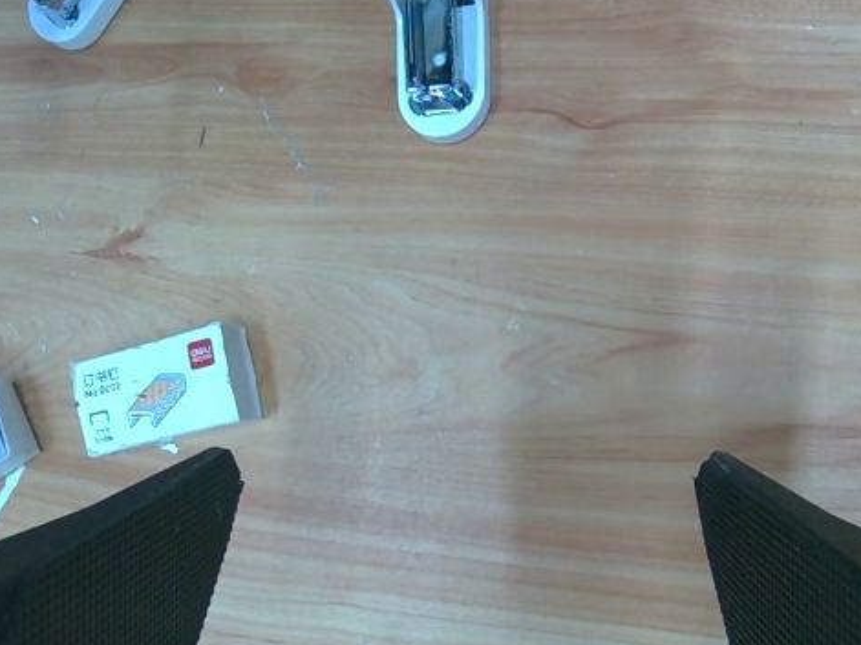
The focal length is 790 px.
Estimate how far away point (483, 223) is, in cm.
23.8
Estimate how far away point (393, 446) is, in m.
0.241
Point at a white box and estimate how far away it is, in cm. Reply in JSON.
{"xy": [170, 386], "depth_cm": 24.0}
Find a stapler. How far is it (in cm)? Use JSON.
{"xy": [452, 42], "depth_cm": 22.6}
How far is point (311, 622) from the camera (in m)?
0.245
